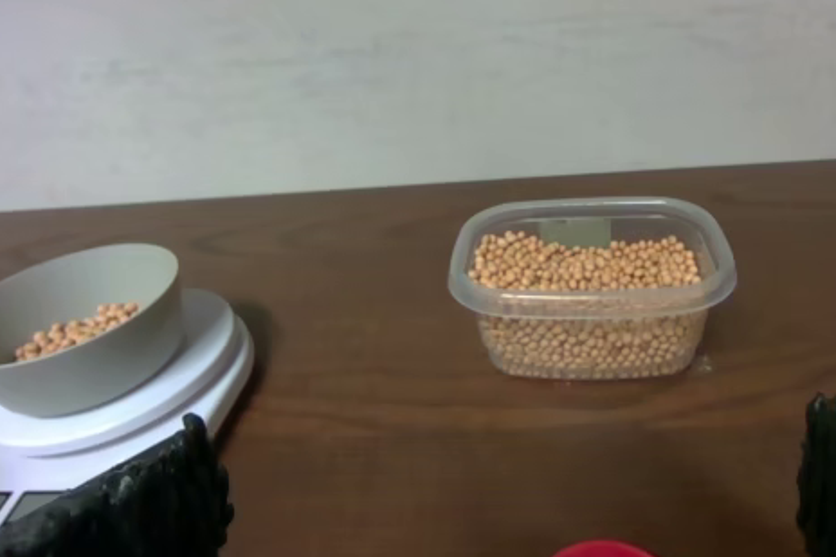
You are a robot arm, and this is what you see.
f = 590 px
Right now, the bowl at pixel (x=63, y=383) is 11.3 in from the gripper tips.
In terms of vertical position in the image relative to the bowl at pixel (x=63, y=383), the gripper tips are further down.
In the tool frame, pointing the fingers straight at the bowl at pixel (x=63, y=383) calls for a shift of 8.5 in to the left and 4.0 in down.
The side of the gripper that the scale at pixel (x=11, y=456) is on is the left.
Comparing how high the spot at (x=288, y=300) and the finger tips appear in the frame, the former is higher.
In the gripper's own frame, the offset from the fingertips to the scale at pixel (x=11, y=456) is 10.2 in to the left, 5.9 in down and 6.5 in forward.
